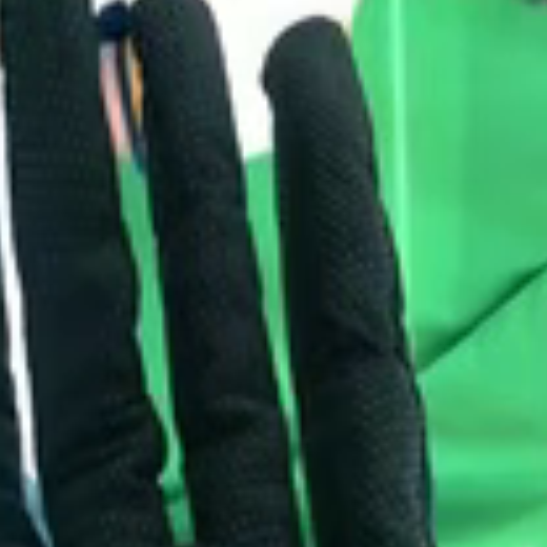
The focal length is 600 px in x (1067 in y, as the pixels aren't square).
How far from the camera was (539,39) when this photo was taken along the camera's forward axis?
1505mm

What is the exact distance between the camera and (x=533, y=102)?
1.528 metres

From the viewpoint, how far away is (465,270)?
5.203 feet

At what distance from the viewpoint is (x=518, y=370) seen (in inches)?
64.30

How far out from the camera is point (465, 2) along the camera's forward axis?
4.847 feet

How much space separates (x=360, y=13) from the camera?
4.827 feet
